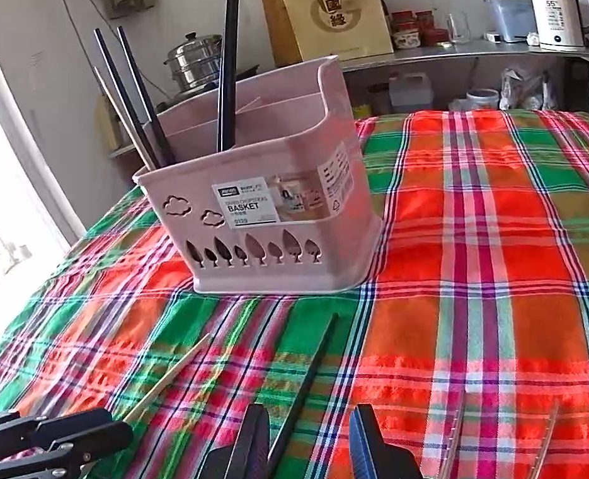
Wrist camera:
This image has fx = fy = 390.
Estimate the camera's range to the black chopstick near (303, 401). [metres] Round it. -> The black chopstick near (303, 401) sits about 0.19 m away.
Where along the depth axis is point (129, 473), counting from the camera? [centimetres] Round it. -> The depth is 18 cm.
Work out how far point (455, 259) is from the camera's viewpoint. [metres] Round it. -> It's about 0.24 m away.
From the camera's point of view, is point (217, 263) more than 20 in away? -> No.
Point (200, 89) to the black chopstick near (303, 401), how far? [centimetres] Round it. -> roughly 133 cm
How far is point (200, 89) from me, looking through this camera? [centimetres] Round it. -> 131 cm, roughly.
